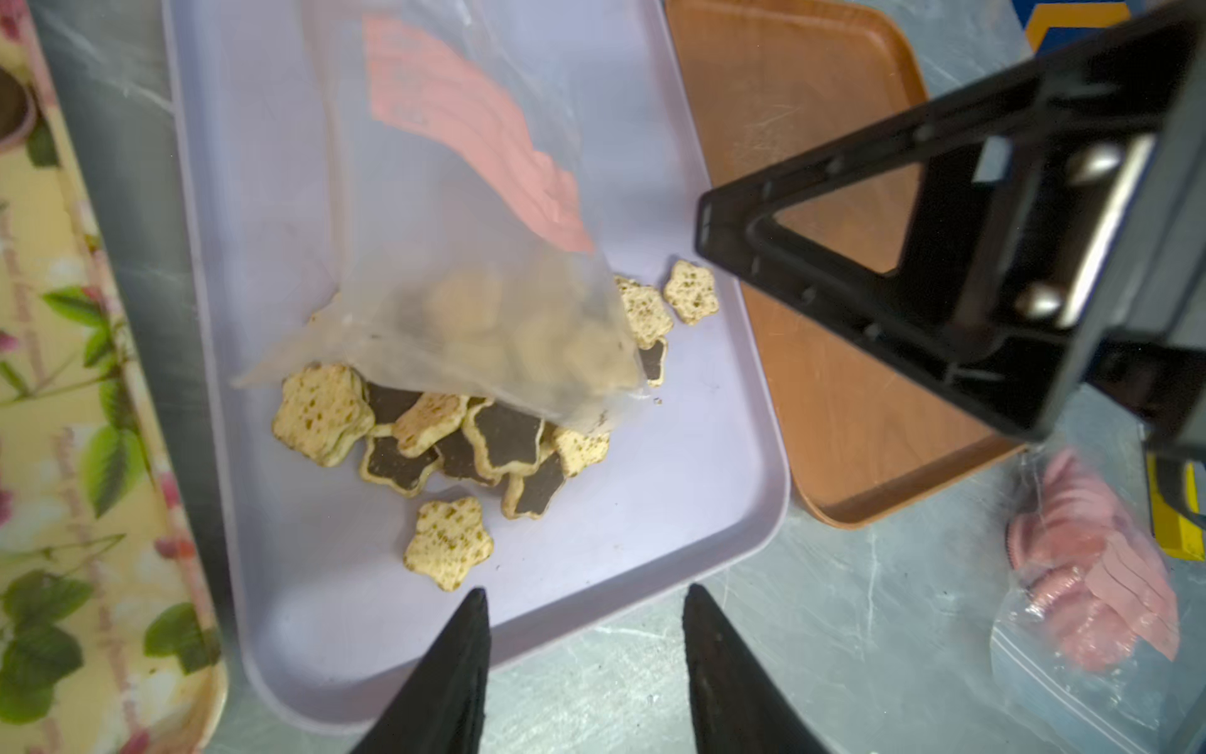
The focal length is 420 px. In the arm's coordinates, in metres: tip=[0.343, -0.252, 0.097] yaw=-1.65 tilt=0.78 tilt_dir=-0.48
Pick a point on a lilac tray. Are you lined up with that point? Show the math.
Lilac tray: pixel (680, 506)
Where the gripper would land if lowered straight down: (518, 552)
Error right in the image ≈ 0.075 m
Error up in the image ≈ 0.014 m
Image right, in the arm's axes = (cos(yaw), sin(yaw)) = (cos(-1.65), sin(-1.65)) = (-0.079, -0.997)
Image up, in the arm's axes = (-sin(yaw), cos(yaw)) = (0.997, -0.079)
Move = error right × image right + error up × image up = 0.075 × (-0.079, -0.997) + 0.014 × (0.997, -0.079) = (0.008, -0.076) m
Target = tip + move = (0.343, -0.252) + (0.008, -0.076) = (0.351, -0.328) m
Length of the move = √(0.008² + (-0.076)²) = 0.076 m
Lined up (within 0.02 m)? 0.076 ≥ 0.02, so no
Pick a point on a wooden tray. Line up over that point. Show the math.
Wooden tray: pixel (798, 71)
Where the gripper would land if lowered straight down: (518, 552)
Error right in the image ≈ 0.179 m
Error up in the image ≈ 0.274 m
Image right, in the arm's axes = (cos(yaw), sin(yaw)) = (cos(-1.65), sin(-1.65)) = (-0.079, -0.997)
Image up, in the arm's axes = (-sin(yaw), cos(yaw)) = (0.997, -0.079)
Move = error right × image right + error up × image up = 0.179 × (-0.079, -0.997) + 0.274 × (0.997, -0.079) = (0.259, -0.200) m
Target = tip + move = (0.343, -0.252) + (0.259, -0.200) = (0.602, -0.452) m
Length of the move = √(0.259² + (-0.200)²) = 0.327 m
Lined up before the move (within 0.02 m)? 0.327 ≥ 0.02, so no
